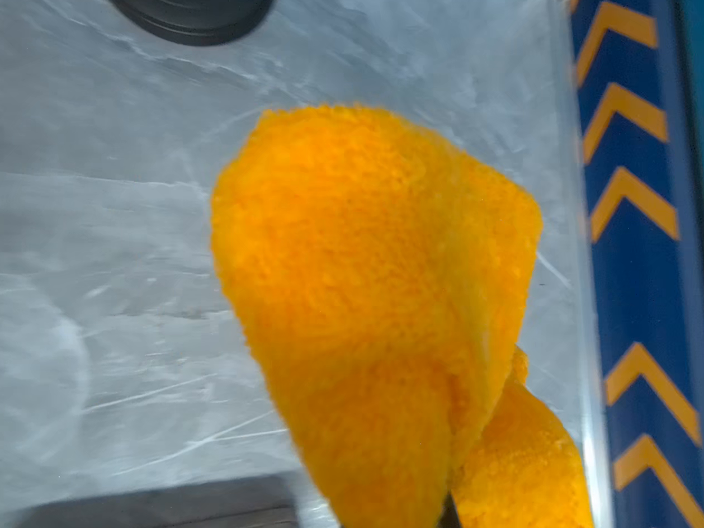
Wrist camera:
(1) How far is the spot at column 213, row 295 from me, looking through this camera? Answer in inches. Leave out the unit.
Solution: 10.4
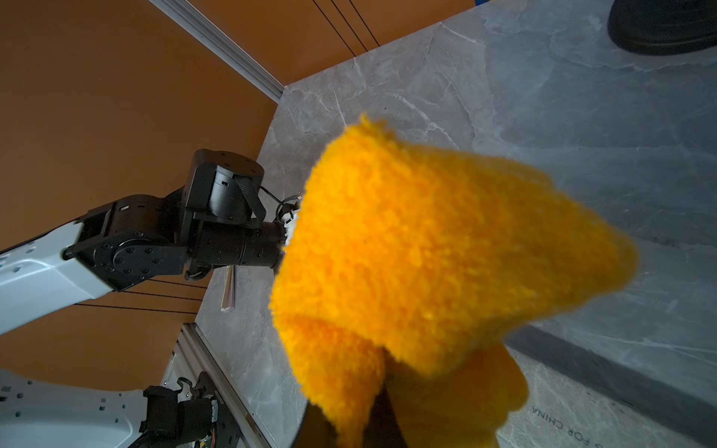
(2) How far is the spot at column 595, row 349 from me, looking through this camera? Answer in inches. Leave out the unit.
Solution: 8.2
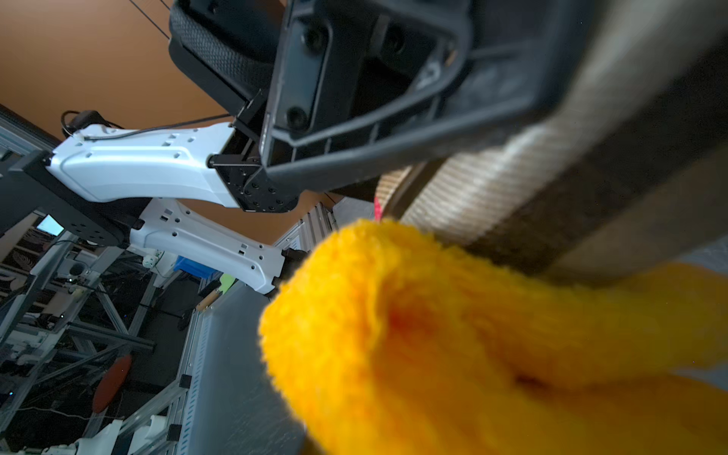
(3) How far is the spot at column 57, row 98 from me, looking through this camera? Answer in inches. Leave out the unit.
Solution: 19.2
